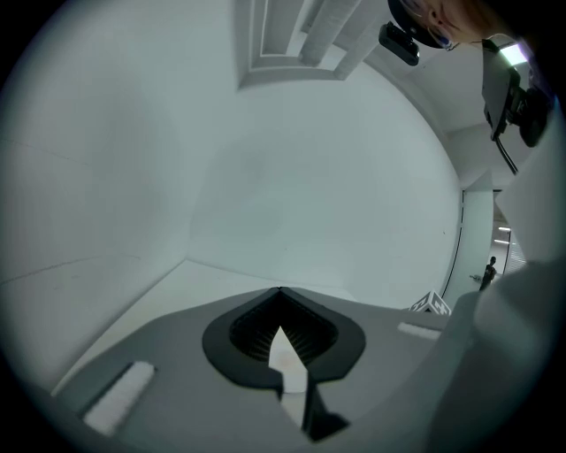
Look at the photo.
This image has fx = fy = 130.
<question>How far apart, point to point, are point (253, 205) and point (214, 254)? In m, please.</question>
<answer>0.257 m</answer>
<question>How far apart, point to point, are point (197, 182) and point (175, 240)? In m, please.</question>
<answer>0.227 m</answer>
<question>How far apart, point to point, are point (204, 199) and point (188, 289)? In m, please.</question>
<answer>0.334 m</answer>
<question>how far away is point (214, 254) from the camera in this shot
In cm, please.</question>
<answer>50.7 cm</answer>
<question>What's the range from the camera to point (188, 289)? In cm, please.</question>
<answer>32.8 cm</answer>
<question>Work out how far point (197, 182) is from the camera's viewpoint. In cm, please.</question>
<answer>44.6 cm</answer>
